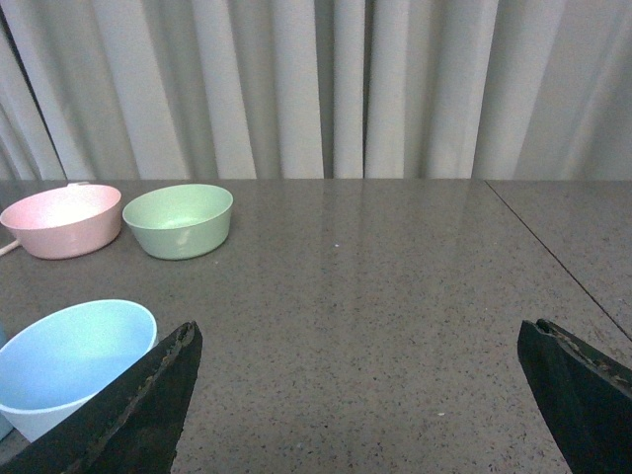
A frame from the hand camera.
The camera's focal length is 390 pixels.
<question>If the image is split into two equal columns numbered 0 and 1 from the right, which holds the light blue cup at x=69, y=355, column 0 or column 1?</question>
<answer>Column 1</answer>
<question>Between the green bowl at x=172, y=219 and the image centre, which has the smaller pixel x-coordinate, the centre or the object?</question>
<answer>The object</answer>
